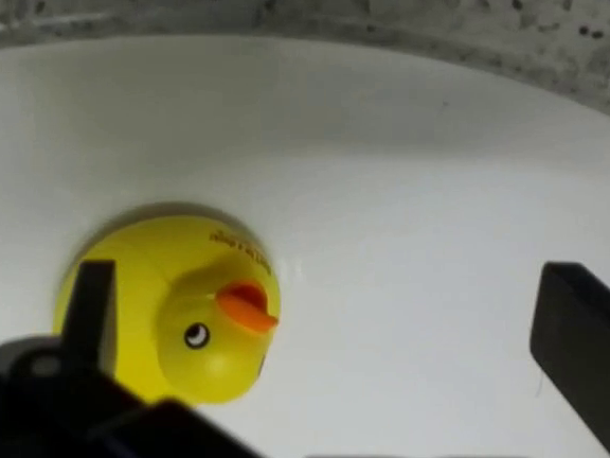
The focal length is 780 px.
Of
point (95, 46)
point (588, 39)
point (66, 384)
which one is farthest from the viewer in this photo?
point (588, 39)

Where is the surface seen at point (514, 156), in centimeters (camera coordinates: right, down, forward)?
(4.5, -1.6, 18.0)

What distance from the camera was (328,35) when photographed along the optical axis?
158 millimetres

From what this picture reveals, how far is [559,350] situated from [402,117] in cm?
5.6

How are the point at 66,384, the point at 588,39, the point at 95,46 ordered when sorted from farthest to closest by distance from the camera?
the point at 588,39, the point at 95,46, the point at 66,384

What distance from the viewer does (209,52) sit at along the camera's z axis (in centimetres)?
15.6

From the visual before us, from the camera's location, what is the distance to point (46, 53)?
14.8 centimetres

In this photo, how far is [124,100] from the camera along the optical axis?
16.3 cm

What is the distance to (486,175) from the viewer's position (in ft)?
0.611

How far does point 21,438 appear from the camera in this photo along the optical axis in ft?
0.356

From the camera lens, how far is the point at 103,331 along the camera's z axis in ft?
0.420

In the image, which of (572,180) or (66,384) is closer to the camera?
(66,384)

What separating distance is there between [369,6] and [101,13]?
5.3cm

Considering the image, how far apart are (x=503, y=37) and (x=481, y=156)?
0.085 feet

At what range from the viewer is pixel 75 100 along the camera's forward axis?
0.526 ft

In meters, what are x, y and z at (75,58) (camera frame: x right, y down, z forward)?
(-0.046, -0.034, 0.151)

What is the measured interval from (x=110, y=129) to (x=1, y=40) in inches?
1.38

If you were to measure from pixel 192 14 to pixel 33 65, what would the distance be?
0.110 feet

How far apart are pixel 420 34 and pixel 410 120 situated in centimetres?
1.9

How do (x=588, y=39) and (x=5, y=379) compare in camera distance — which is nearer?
(x=5, y=379)

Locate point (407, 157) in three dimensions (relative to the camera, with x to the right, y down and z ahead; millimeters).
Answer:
(22, -16, 180)

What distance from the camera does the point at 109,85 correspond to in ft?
0.523
